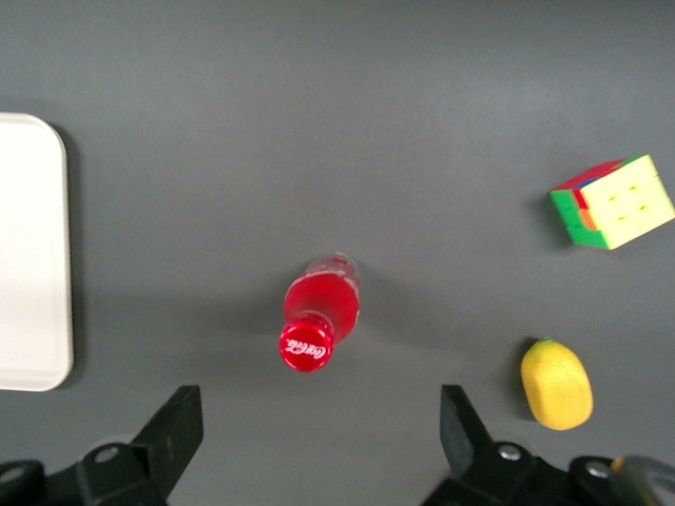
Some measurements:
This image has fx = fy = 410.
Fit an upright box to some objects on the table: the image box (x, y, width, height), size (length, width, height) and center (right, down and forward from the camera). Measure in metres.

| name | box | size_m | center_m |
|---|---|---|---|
| red bottle | [279, 254, 81, 118] | [0.048, 0.047, 0.173] | [-0.008, 0.031, 0.307] |
| yellow lemon | [521, 338, 72, 92] | [0.074, 0.050, 0.051] | [0.194, 0.117, 0.370] |

